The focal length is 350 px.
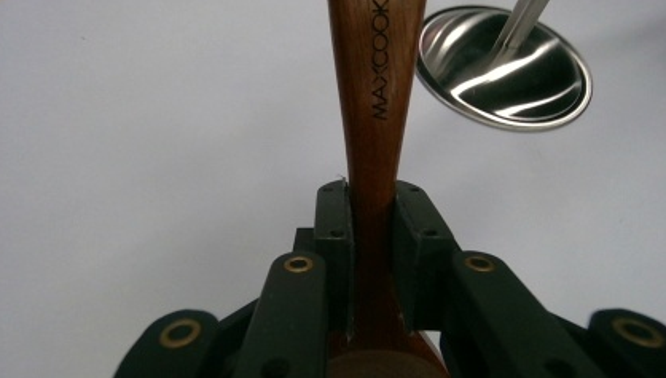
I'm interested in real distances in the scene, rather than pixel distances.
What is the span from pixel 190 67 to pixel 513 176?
0.242 m

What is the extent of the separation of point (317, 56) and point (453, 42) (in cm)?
11.1

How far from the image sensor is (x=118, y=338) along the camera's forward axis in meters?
0.164

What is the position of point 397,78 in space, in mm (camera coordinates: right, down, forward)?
(14, -24, 75)

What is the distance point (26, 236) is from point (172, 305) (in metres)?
0.093

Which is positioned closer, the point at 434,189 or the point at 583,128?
the point at 434,189

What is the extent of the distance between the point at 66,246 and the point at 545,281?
10.39 inches

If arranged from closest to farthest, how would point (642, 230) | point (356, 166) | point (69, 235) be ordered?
point (356, 166) → point (69, 235) → point (642, 230)

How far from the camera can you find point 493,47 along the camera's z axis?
0.274 meters

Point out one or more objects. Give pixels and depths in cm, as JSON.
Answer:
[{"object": "wooden spoon", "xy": [378, 94], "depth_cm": 7.7}]

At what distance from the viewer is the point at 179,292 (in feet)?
0.580

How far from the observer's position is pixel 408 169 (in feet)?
0.733

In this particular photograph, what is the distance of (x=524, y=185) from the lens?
0.730 feet

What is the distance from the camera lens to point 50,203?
0.646ft

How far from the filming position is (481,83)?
261 millimetres

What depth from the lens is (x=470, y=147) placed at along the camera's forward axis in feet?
0.775

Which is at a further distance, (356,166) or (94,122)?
(94,122)

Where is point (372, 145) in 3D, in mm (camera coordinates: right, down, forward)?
(9, -10, 83)
